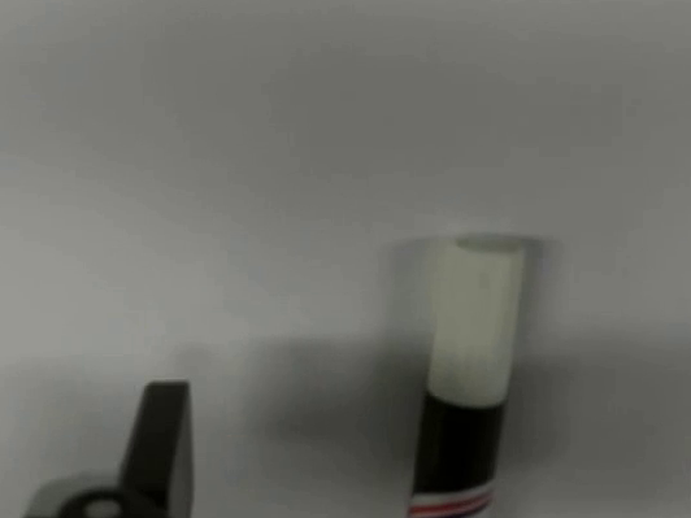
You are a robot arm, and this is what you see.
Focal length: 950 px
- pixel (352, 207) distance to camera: 0.17 meters
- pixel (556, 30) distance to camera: 0.17 meters
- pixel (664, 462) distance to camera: 0.19 meters
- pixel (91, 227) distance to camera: 0.17 meters
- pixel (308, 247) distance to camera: 0.18 meters
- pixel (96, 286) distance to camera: 0.17 meters
